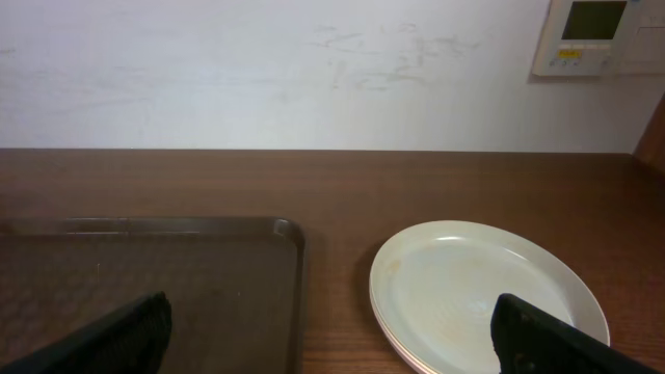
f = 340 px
tcp to the white plate at pixel x=451, y=263 along the approach axis, how far
Report lengths in mm. Number only.
=> 218
In this picture, how far from the camera is the brown tray at pixel x=81, y=264? Report lengths in mm. Number only.
=> 353
For alignment with the brown tray at pixel x=81, y=264, is a left correction of the hand required? Yes or no?
=> Yes.
